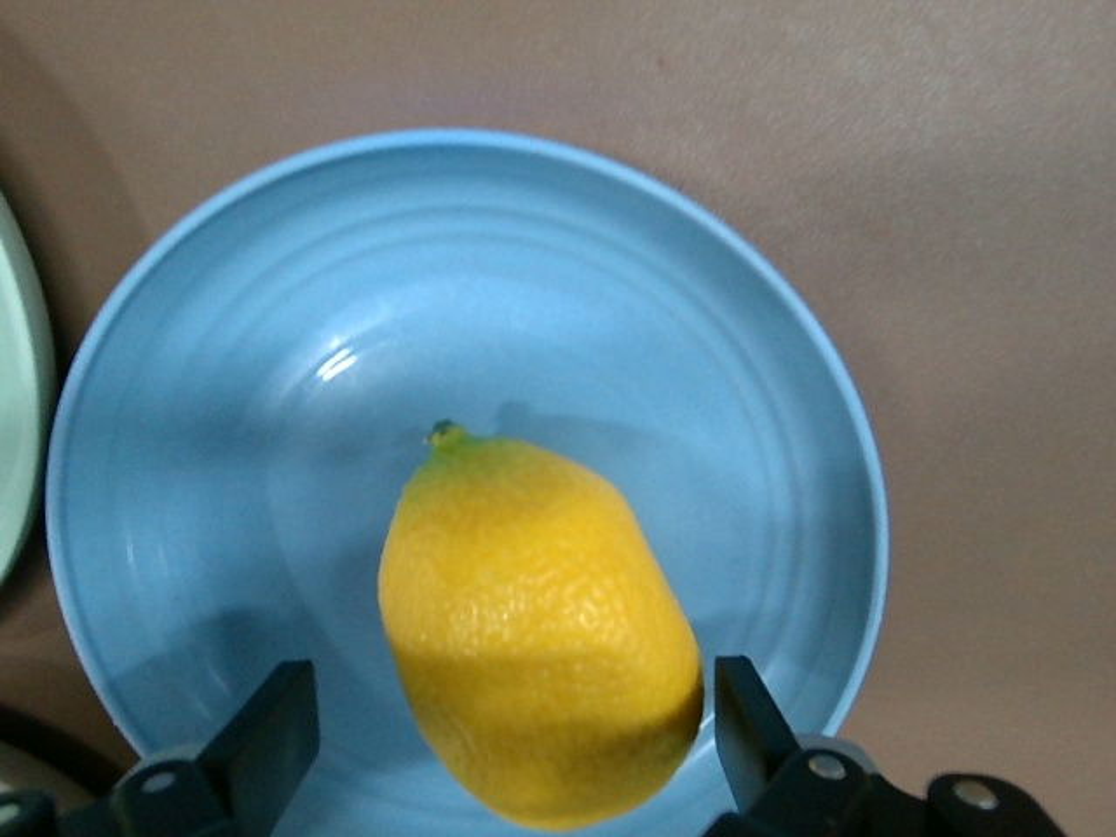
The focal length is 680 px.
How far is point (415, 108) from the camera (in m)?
0.161
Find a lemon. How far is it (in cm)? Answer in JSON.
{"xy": [541, 637], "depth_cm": 12.0}
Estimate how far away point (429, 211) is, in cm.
15.0
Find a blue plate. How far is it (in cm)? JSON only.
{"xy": [393, 283], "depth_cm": 15.8}
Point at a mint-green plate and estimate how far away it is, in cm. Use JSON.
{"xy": [25, 326], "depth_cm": 15.5}
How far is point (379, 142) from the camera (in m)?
0.133
